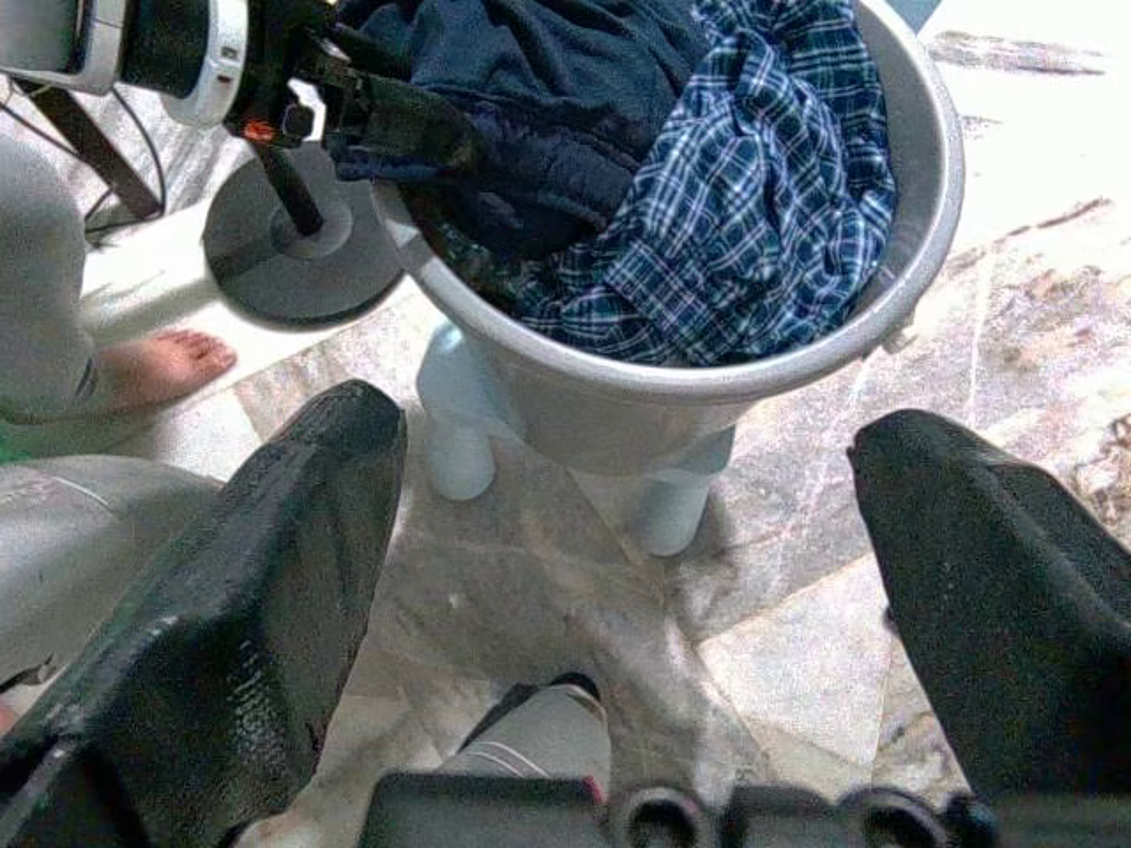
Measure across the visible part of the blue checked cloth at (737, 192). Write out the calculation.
Physical span ≈ 14.8 cm
Endpoints: (656, 142), (869, 275)
Span in the image = √((869 − 656)² + (275 − 142)²) = 251 px
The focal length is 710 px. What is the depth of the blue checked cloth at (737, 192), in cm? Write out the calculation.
Depth = focal length × physical span / span in the image = 710 × 14.8 / 251 = 41.9 cm
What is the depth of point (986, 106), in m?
1.126
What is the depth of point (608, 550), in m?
0.891
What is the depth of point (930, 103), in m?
0.418
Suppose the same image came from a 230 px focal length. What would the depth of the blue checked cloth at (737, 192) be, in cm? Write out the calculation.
Depth = focal length × physical span / span in the image = 230 × 14.8 / 251 = 13.6 cm
